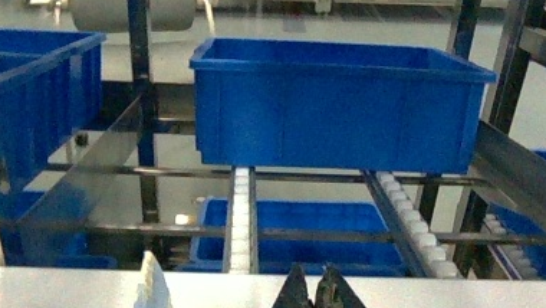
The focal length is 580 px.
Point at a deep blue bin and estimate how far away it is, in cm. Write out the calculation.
Pixel: (414, 115)
Edges: (197, 100), (477, 111)
Size in pixels = √((477 − 197)² + (111 − 100)²) = 280 px
Real size ≈ 43.5 cm
Depth = focal length × real size ÷ size in pixels = 580 × 43.5 ÷ 280 = 90.1 cm
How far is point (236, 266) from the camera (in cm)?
61.2
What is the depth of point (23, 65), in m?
0.831
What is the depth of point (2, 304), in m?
0.463
